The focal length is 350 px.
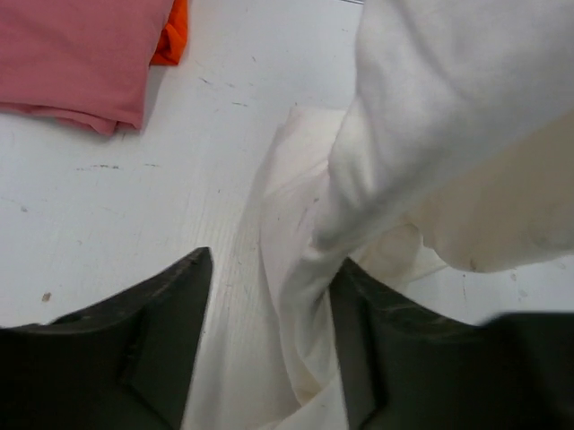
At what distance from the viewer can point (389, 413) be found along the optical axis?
7.1 cm

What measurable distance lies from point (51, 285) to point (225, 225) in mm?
132

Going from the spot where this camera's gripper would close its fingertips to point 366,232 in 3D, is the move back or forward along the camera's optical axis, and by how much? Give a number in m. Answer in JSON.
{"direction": "back", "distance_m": 0.050}

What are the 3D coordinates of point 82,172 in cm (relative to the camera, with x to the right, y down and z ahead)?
(-16.3, -3.8, 28.8)

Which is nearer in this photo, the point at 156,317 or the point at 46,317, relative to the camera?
the point at 156,317

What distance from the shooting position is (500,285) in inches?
11.91

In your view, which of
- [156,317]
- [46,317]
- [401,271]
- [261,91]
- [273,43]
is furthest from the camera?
[273,43]

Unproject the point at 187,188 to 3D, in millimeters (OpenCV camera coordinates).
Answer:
(-78, -25, 296)

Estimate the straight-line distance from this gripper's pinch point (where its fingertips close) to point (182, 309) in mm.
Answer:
48

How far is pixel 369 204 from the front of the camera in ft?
0.293

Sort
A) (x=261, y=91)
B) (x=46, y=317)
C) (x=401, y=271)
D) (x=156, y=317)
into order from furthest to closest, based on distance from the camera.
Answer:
(x=261, y=91) → (x=401, y=271) → (x=46, y=317) → (x=156, y=317)

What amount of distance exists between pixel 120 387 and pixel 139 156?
26.3 centimetres

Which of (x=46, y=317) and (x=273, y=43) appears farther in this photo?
(x=273, y=43)

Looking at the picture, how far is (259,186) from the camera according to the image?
0.306 m

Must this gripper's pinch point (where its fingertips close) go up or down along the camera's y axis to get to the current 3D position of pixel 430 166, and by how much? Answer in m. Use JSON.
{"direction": "up", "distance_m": 0.028}

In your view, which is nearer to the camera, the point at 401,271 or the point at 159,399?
the point at 159,399

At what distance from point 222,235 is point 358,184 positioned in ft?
0.679

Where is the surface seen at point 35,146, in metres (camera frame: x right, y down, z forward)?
(-0.205, -0.060, 0.292)

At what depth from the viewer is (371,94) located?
8.3cm

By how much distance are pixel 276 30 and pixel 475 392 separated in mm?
420

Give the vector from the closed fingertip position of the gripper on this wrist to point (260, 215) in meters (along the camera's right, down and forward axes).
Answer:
(-0.011, -0.019, 0.140)

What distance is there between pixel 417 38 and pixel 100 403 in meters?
0.097

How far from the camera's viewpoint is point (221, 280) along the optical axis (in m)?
0.269

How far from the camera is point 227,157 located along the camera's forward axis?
31.4 centimetres

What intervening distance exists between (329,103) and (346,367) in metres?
0.300

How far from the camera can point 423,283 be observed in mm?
293

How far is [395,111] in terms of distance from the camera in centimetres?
7.7
